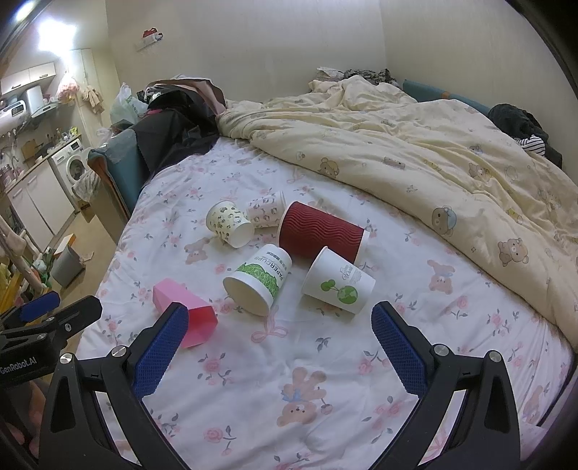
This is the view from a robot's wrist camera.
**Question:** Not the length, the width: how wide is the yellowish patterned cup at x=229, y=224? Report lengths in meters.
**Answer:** Approx. 0.060 m

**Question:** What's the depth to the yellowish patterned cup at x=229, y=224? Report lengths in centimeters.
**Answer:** Approx. 36.6 cm

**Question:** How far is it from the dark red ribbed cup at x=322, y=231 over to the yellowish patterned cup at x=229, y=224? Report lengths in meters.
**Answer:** Approx. 0.153 m

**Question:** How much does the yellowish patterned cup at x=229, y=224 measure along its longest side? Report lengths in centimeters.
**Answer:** Approx. 9.2 cm

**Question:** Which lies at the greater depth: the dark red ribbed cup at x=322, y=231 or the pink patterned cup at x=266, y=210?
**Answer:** The pink patterned cup

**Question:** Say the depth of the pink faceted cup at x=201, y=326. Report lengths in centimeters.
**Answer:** Approx. 25.9 cm

